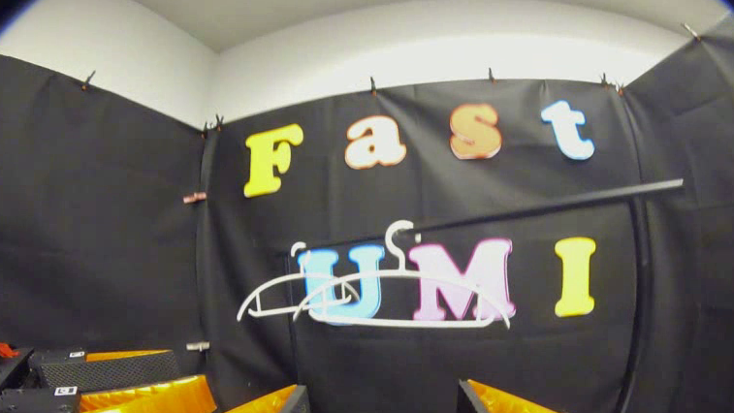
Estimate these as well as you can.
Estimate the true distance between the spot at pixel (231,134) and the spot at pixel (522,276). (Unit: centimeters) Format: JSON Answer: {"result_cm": 136.7}
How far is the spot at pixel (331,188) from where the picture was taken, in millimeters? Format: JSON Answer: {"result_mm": 1132}
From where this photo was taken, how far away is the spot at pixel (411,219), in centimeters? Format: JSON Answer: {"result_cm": 103.6}
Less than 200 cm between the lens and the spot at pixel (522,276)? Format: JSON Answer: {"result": true}
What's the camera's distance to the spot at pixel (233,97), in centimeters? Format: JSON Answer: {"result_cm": 196.4}
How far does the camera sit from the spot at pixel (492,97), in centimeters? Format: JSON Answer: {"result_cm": 109.5}
